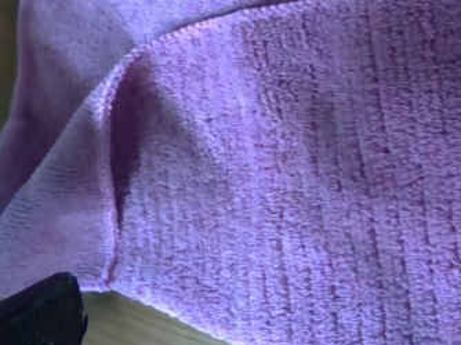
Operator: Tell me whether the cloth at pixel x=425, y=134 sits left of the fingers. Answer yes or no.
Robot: no
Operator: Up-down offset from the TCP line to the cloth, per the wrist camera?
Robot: 2.4cm up
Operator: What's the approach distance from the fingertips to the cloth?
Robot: 4.0cm
